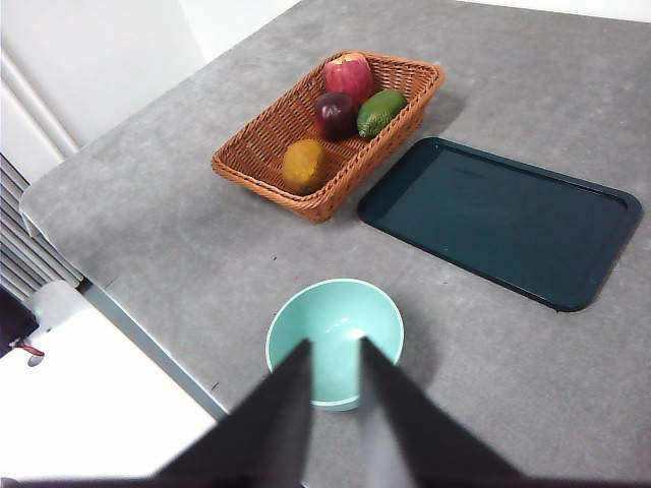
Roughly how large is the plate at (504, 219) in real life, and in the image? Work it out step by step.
True size ≈ 27.1 cm
Edge pixels: (394, 164), (617, 262)
Size in the image = √((617 − 394)² + (262 − 164)²) = 244 px
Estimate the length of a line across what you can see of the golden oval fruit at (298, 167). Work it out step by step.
True size ≈ 5.4 cm
Edge pixels: (282, 167), (326, 167)
Size in the image = 326 − 282 = 44 px
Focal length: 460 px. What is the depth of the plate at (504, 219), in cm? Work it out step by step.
Distance = focal length × true size ÷ size in the image = 460 × 27.1 ÷ 244 = 51.1 cm
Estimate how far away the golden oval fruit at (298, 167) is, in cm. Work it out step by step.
Distance = focal length × true size ÷ size in the image = 460 × 5.4 ÷ 44 = 56.5 cm
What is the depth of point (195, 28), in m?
1.423
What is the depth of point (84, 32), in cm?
125.6
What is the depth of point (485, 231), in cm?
49.1
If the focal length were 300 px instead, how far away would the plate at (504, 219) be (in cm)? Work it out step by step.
Distance = focal length × true size ÷ size in the image = 300 × 27.1 ÷ 244 = 33.3 cm
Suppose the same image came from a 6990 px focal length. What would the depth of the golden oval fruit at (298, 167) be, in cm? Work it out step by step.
Distance = focal length × true size ÷ size in the image = 6990 × 5.4 ÷ 44 = 857.9 cm
